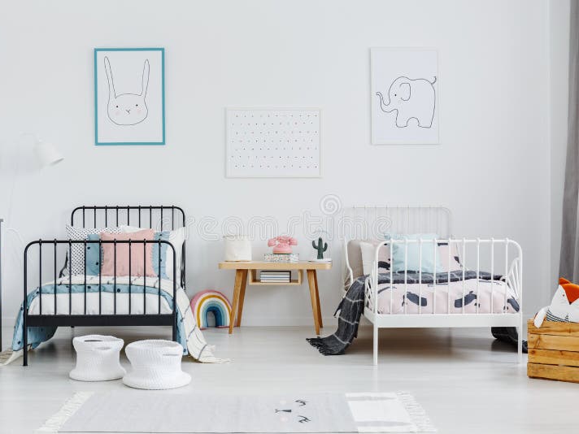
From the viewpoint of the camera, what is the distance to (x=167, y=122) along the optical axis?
16.0 feet

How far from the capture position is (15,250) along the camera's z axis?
4.86 meters

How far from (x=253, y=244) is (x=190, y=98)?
122cm

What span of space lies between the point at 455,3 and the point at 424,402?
3299mm

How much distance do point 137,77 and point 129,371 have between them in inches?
93.8

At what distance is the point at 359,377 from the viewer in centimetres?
330

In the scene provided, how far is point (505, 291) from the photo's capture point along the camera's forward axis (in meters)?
3.66

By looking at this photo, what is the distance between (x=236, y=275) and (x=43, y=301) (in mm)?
1446

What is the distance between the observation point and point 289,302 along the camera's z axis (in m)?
4.93

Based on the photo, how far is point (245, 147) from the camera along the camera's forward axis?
488 centimetres

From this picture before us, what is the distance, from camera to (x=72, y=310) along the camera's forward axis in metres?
3.58

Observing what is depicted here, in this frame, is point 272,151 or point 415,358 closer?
point 415,358

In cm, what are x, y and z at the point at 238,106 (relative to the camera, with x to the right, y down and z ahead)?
(-39, -85, 489)

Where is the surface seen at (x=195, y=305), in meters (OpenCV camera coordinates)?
(-0.69, 0.65, 4.69)

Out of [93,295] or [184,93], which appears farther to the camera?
[184,93]

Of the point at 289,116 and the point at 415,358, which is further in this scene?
the point at 289,116

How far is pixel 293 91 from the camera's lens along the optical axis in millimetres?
4907

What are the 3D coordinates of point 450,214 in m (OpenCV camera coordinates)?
(1.24, -0.02, 4.93)

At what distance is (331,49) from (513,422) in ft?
10.5

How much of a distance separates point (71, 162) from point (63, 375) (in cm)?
204

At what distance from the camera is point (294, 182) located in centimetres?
491
